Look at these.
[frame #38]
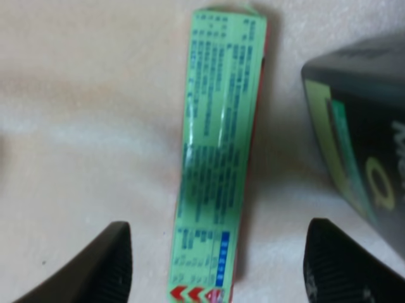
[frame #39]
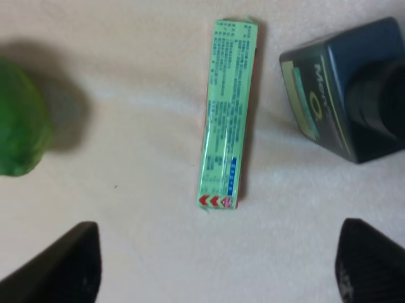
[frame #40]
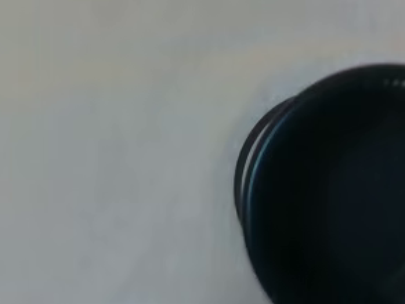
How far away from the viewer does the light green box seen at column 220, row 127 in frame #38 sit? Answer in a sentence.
The light green box seen at column 220, row 127 in frame #38 sits 15.1 cm from the camera.
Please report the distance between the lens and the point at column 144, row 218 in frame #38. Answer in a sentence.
The distance between the lens and the point at column 144, row 218 in frame #38 is 17.9 cm.
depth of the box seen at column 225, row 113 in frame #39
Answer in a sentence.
Measured from the camera, the box seen at column 225, row 113 in frame #39 is 25.5 cm away.
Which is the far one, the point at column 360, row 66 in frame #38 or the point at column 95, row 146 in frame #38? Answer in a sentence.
Of the point at column 360, row 66 in frame #38 and the point at column 95, row 146 in frame #38, the one sitting further away is the point at column 95, row 146 in frame #38.
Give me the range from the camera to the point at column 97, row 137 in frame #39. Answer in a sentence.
Measured from the camera, the point at column 97, row 137 in frame #39 is 27.4 cm away.
